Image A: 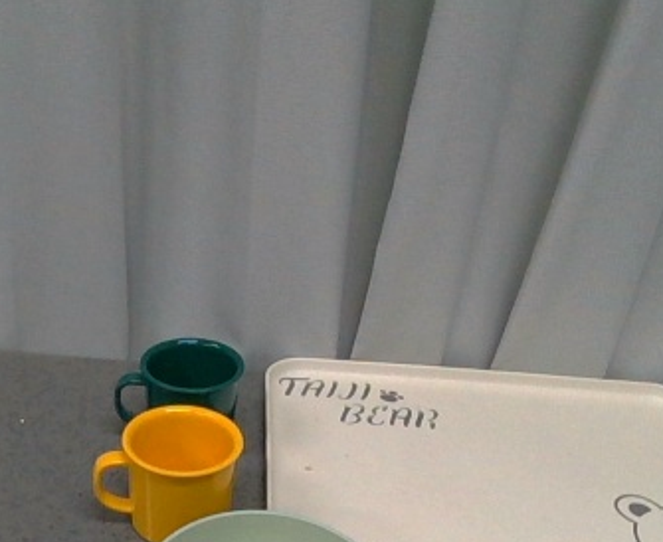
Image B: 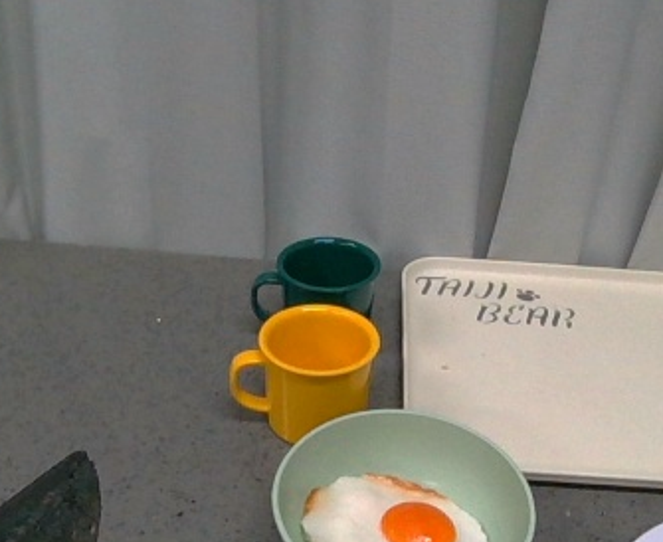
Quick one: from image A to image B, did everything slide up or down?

up

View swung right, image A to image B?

no

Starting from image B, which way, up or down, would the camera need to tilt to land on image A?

up

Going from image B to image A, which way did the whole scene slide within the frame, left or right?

left

